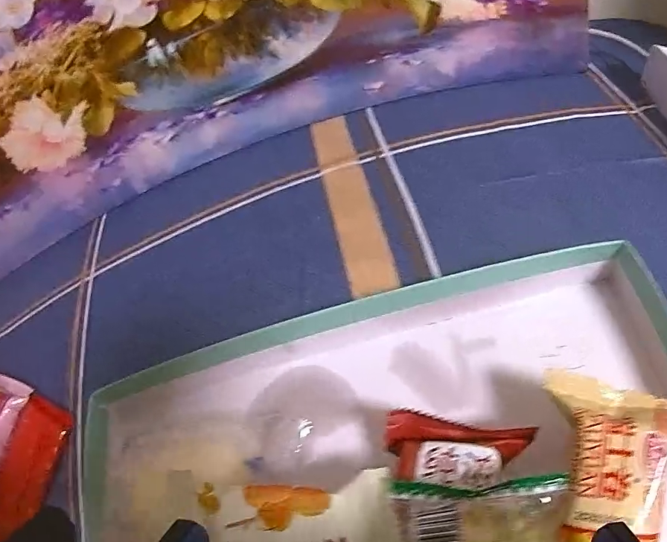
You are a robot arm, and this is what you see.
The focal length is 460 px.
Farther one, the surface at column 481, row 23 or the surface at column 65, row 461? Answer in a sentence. That's the surface at column 481, row 23.
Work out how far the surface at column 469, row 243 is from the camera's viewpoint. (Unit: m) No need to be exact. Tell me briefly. About 0.25 meters.
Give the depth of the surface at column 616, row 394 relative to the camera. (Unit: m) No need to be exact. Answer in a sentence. I'd say 0.15 meters.
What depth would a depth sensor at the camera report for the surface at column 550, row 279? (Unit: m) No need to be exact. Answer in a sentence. I'd estimate 0.21 meters.
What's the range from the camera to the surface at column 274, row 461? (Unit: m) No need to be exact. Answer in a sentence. The depth is 0.20 meters.
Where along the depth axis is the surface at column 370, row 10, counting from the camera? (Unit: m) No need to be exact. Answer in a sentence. It's about 0.29 meters away.
